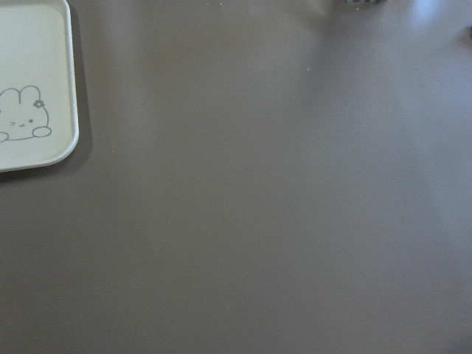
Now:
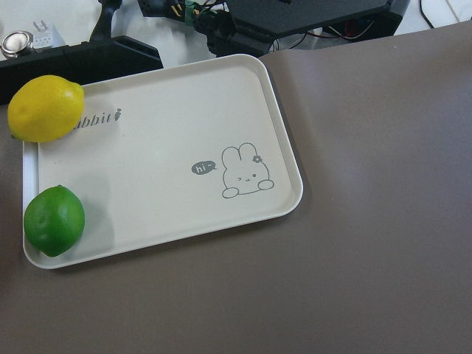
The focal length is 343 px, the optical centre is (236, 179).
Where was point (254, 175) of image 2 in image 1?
[30, 120]
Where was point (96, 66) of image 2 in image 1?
out of view
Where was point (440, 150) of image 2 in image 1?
[241, 111]
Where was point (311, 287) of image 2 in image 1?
[66, 243]
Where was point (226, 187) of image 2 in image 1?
out of view
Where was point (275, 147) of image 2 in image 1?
[63, 93]
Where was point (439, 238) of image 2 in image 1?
[219, 198]
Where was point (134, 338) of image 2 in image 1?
out of view
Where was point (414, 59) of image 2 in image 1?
[237, 18]
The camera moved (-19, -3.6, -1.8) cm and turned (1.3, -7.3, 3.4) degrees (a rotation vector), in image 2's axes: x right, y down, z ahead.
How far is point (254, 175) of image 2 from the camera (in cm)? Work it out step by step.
Match in image 1: (30, 120)
Lens distortion: small
Corrected for the turn = (30, 120) rotated by (-1.3, 7.3, -3.4) degrees = (83, 142)
Shift in x = 83 - 254 = -171 px
Pixels from centre = 83 - 236 = -153 px
Depth = (focal length · move right - pixels from centre · move ahead) / shift = (343 · (-19) - (-153) · (-1.8)) / (-171) = (-6517 - 275.4) / (-171) = -6792.4 / (-171) = 39.7 cm
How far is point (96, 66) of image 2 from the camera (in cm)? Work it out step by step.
Match in image 1: out of view, so can't triangulate
Depth by eye ≈ 44.5 cm
